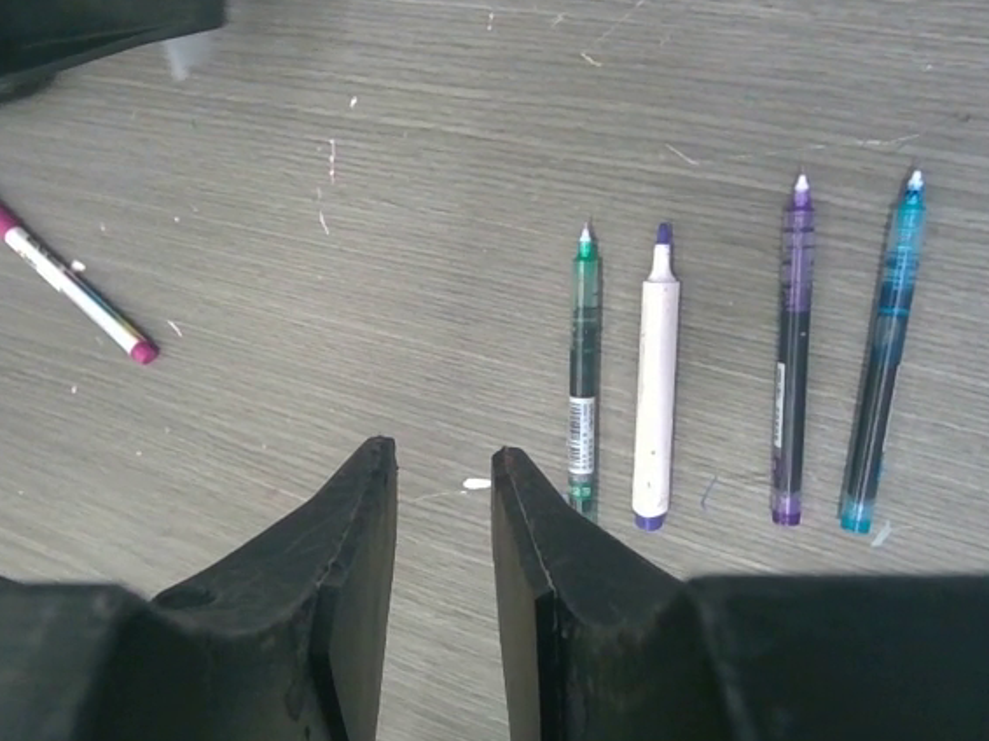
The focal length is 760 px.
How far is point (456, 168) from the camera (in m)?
0.294
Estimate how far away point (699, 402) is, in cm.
27.6
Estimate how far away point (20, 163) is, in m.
0.373
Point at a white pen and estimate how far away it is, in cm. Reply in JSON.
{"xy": [663, 287], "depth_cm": 26.5}
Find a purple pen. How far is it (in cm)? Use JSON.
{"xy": [795, 278], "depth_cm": 24.9}
